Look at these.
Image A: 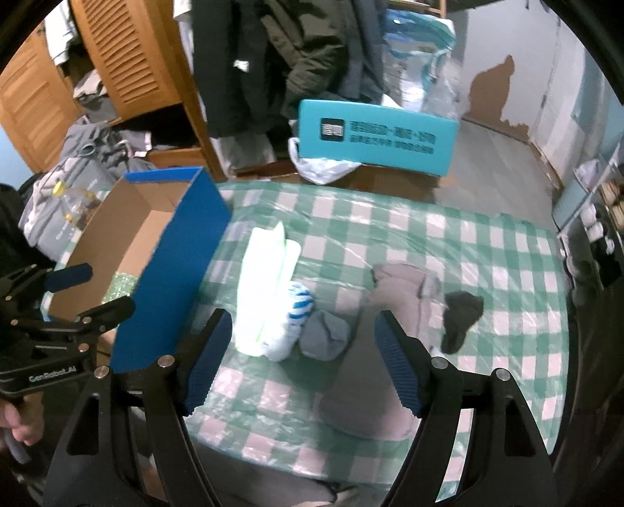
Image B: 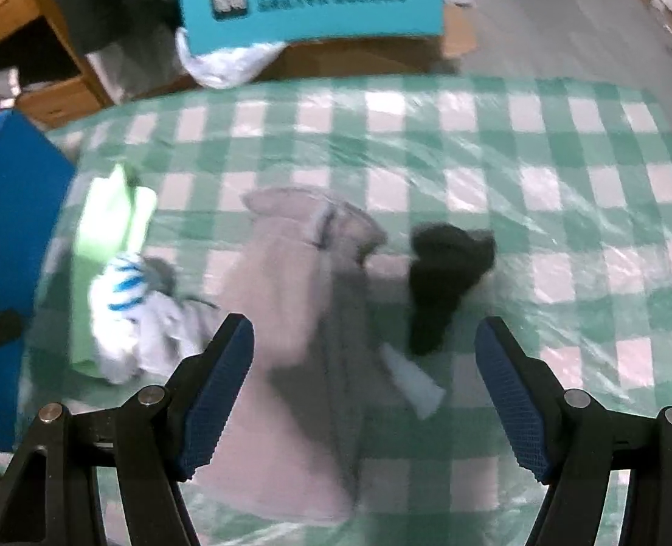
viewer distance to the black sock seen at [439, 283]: 8.5 in
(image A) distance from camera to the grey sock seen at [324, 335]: 9.7 in
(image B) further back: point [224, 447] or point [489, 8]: Point [489, 8]
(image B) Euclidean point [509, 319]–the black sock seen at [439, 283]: 2.4 in
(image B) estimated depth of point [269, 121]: 11.8 in
